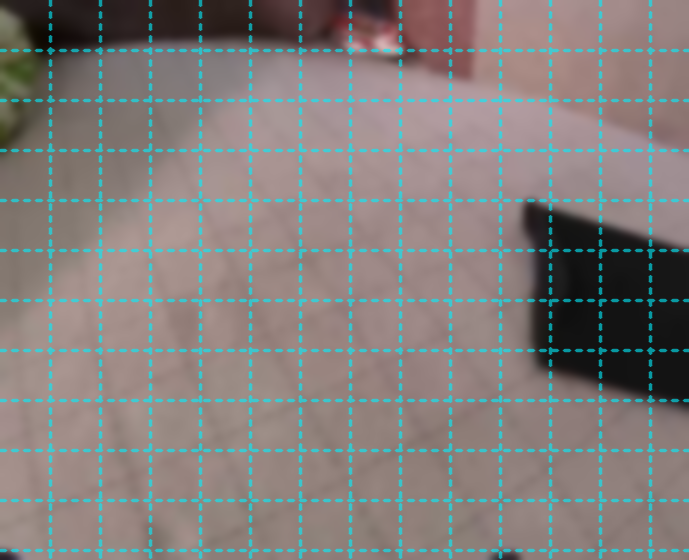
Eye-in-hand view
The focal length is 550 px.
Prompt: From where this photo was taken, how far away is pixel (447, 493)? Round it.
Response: That's 0.17 m.

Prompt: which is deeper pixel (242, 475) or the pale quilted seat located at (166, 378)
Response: The farther one is the pale quilted seat located at (166, 378).

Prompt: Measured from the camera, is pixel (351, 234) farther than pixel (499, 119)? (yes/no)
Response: no

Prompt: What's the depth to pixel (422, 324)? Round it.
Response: Close to 0.23 m.

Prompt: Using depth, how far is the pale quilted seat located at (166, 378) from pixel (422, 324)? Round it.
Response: My estimate is 0.11 m.

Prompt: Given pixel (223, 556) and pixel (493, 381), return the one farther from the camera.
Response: My answer is pixel (493, 381).

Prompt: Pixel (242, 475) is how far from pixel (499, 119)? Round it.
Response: Roughly 0.34 m in a straight line.

